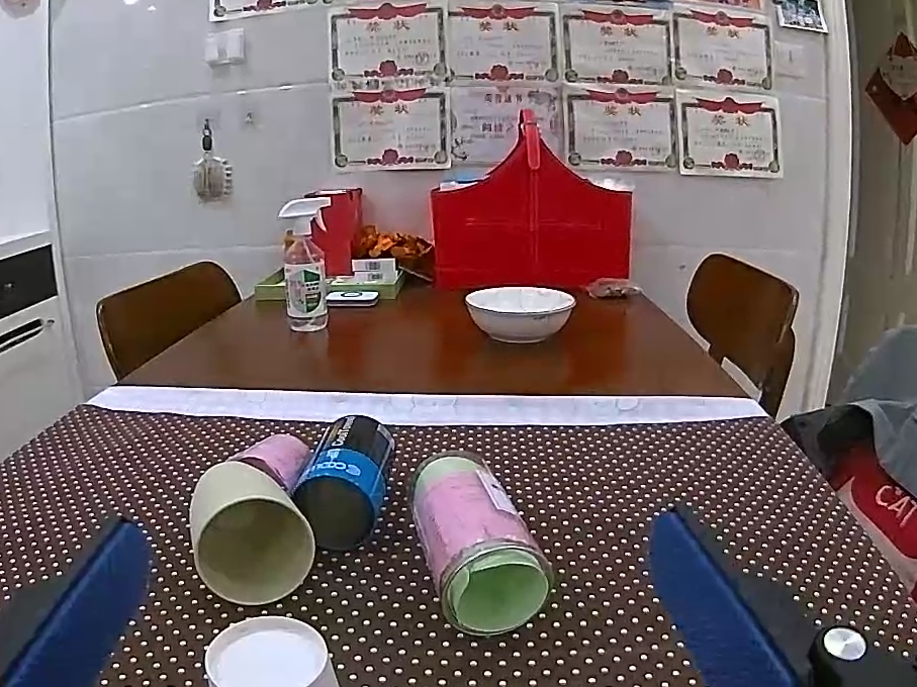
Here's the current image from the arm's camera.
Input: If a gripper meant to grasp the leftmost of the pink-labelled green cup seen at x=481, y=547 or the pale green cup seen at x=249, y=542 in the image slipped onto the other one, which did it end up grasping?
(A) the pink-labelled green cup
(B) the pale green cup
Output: A
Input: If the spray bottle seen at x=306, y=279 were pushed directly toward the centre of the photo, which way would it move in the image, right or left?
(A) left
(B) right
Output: B
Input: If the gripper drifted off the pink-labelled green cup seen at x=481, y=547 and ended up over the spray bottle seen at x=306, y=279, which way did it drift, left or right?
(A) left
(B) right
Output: A
